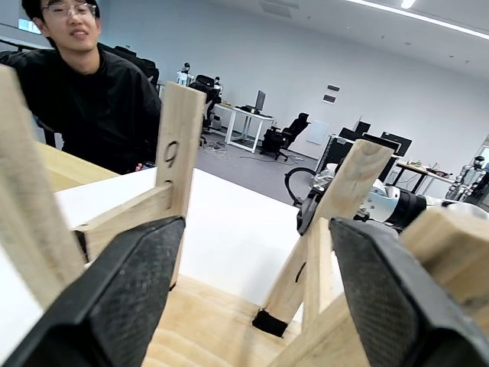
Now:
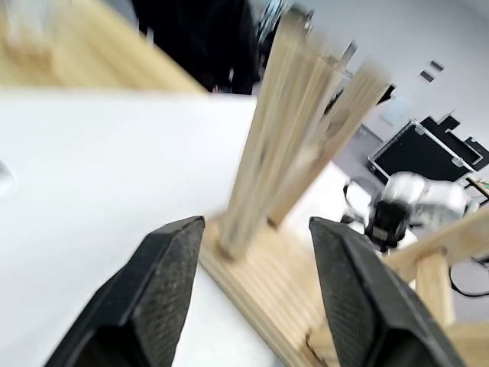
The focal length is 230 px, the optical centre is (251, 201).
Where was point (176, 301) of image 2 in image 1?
on the gripper
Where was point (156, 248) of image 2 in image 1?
on the gripper
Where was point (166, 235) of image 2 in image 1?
on the gripper
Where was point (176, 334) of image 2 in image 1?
on the gripper
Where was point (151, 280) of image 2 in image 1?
on the gripper
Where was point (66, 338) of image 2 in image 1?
on the gripper
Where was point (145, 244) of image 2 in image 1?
on the gripper
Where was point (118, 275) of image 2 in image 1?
on the gripper
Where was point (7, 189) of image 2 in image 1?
out of view
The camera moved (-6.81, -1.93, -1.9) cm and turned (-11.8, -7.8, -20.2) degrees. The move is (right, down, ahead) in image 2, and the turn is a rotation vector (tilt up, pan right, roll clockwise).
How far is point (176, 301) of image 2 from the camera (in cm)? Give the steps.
Match in image 1: it moves with the camera, so can't triangulate
Depth: about 7.0 cm
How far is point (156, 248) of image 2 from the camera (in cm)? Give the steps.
Match in image 1: it moves with the camera, so can't triangulate
Depth: about 6.7 cm
